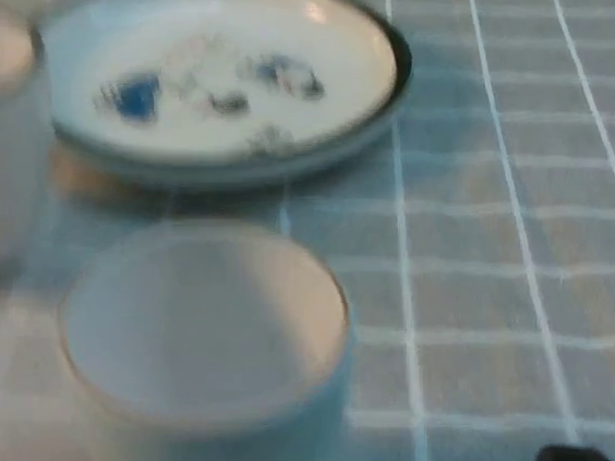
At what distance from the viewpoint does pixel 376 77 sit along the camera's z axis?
481 millimetres

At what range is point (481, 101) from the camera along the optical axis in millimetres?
492

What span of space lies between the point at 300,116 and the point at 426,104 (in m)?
0.07

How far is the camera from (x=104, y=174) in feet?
1.44

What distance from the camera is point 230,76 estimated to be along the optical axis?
1.630ft

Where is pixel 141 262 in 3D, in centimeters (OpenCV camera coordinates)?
(-4.6, 0.9, 27.4)

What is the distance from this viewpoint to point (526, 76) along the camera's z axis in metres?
0.51

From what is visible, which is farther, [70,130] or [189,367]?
[70,130]

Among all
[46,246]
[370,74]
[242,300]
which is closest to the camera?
[242,300]

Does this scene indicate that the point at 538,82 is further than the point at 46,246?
Yes

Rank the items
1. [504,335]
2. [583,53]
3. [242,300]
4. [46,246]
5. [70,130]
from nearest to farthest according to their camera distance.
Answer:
[242,300]
[504,335]
[46,246]
[70,130]
[583,53]

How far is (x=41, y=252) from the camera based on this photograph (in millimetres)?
396

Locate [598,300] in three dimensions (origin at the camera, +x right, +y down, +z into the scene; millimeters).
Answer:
(110, 26, 373)

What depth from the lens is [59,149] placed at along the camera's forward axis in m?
0.42

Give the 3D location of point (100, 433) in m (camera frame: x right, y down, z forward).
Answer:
(-0.050, 0.050, 0.241)

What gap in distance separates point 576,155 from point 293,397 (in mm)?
268

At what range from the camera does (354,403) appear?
33.2 centimetres

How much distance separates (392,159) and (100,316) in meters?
0.21

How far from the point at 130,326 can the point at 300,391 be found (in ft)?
0.22

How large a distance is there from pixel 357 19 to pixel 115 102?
13.3 cm

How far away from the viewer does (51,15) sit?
50.2cm

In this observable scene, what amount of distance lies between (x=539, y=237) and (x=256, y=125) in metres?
0.14
